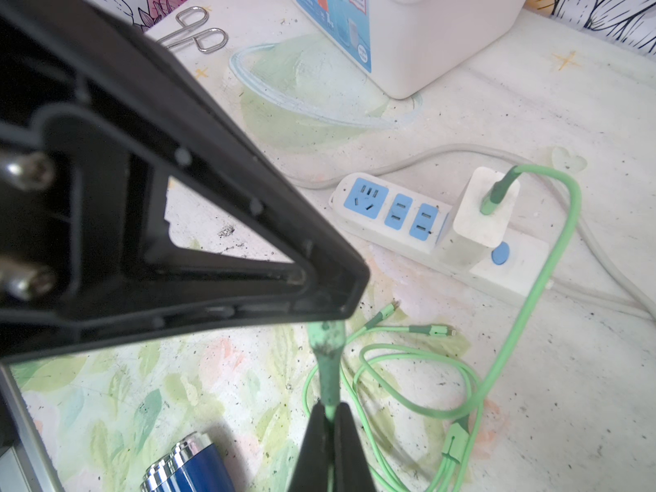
How far is the white adapter near (483,213) located from the spot at pixel (451,443) (millimetres)? No need to be exact. Answer in JSON.
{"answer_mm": 166}
Which is the far one, the white adapter near (483,213) or the spot at pixel (445,208)? Answer in JSON.
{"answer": "spot at pixel (445,208)"}
The power strip near (388,213) — depth (millimetres)? No need to be exact. Answer in JSON.
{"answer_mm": 254}
does the spot at pixel (547,125) sit closer to the lens than the spot at pixel (225,83) does
Answer in JSON.
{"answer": true}
What's the range from the camera to the spot at pixel (206,294) (millimetres)? No need to be exact. Answer in JSON.
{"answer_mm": 68}
What distance is the spot at pixel (451,443) from the camera at (millimetres)? No need to be exact. Answer in JSON.
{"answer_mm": 209}
Can you estimate how far the power strip near (388,213) is from the spot at pixel (92,470) (millimetres)? No need to be exact. Answer in JSON.
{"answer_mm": 336}
Given 100 millimeters, is the spot at pixel (523,254) nearer the camera than that? Answer in JSON.
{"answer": false}
